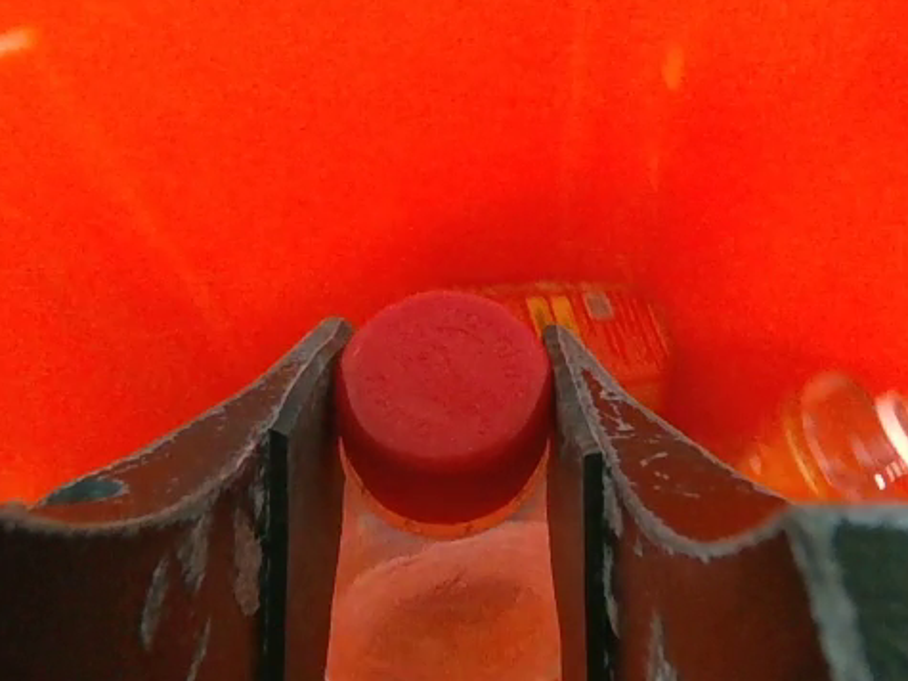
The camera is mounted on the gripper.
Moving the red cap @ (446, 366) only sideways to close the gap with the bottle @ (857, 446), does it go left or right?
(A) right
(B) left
(A)
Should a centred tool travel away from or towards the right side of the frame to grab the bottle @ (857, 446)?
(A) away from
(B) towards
(B)
